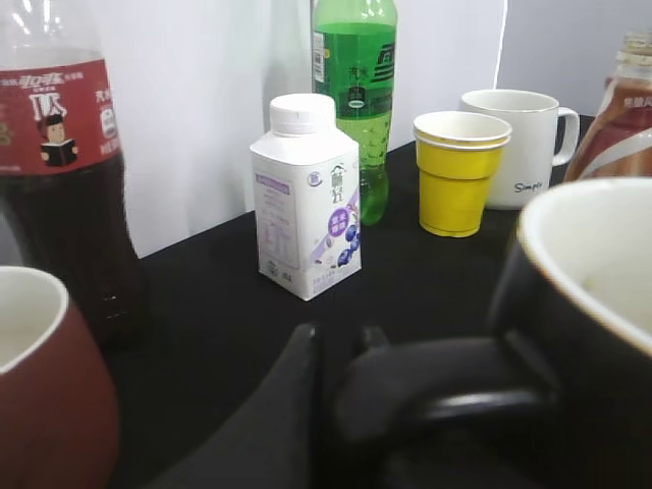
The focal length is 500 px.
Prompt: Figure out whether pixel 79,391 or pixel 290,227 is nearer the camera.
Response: pixel 79,391

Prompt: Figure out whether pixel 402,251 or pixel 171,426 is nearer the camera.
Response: pixel 171,426

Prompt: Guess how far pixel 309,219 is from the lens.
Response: 0.304 m

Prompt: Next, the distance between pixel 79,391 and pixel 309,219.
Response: 0.158 m

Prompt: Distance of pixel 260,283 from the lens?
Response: 0.342 m

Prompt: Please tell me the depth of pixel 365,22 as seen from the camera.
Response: 0.346 m

